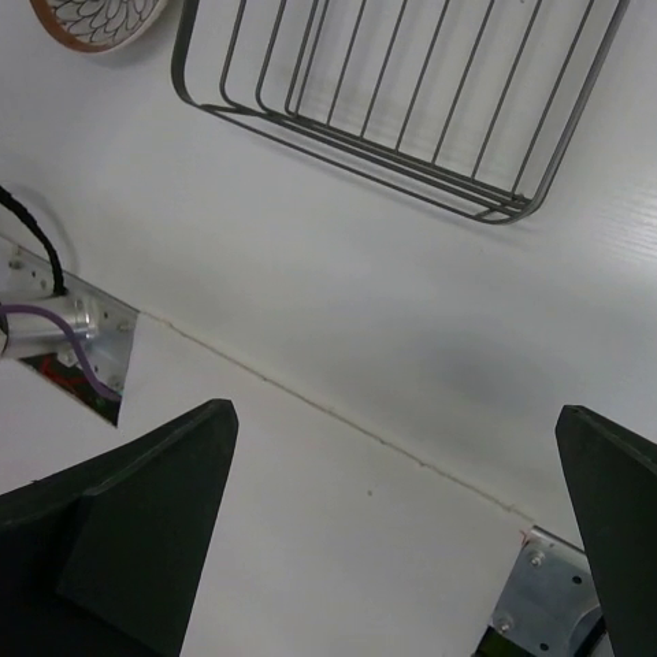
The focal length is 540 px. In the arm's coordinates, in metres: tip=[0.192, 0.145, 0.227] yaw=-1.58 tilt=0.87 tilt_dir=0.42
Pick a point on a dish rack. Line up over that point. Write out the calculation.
Dish rack: at (445, 101)
Where the gripper would land: (549, 339)
Offset right in the image ≈ -0.071 m
Offset up in the image ≈ 0.162 m
Image right, in the arm's axes = (cos(yaw), sin(yaw)) = (cos(-1.58), sin(-1.58)) = (-0.009, -1.000)
Image up, in the arm's axes = (-sin(yaw), cos(yaw)) = (1.000, -0.009)
Move = offset right * image right + offset up * image up = -0.071 * (-0.009, -1.000) + 0.162 * (1.000, -0.009) = (0.163, 0.070) m
New position = tip + move = (0.192, 0.145) + (0.163, 0.070) = (0.355, 0.215) m
Distance to move = sqrt(0.163^2 + 0.070^2) = 0.177 m
Already lined up (within 0.02 m)? 0.177 >= 0.02, so no
